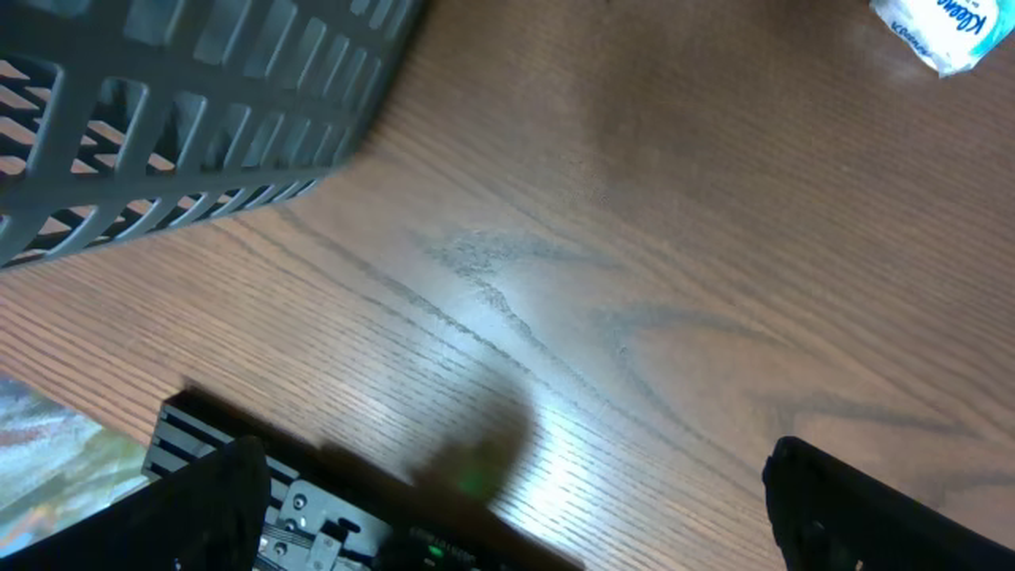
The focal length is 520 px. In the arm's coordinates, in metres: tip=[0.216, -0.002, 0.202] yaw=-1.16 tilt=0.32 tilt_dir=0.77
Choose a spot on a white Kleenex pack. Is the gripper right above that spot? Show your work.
White Kleenex pack: pixel (953, 30)
Spot straight below the gripper: (552, 288)
Gap right in the image ≈ 0.182 m
Gap up in the image ≈ 0.128 m
Image right, in the arm's axes = (cos(yaw), sin(yaw)) = (cos(-1.16), sin(-1.16)) = (0.399, -0.917)
Image up, in the arm's axes = (-sin(yaw), cos(yaw)) = (0.917, 0.399)
Move = gap right * image right + gap up * image up = 0.182 * (0.399, -0.917) + 0.128 * (0.917, 0.399) = (0.190, -0.116) m
Target = tip + move = (0.216, -0.002) + (0.190, -0.116) = (0.406, -0.118) m
Distance to move = sqrt(0.190^2 + (-0.116)^2) = 0.223 m
Lined up (within 0.02 m)? 0.223 >= 0.02, so no
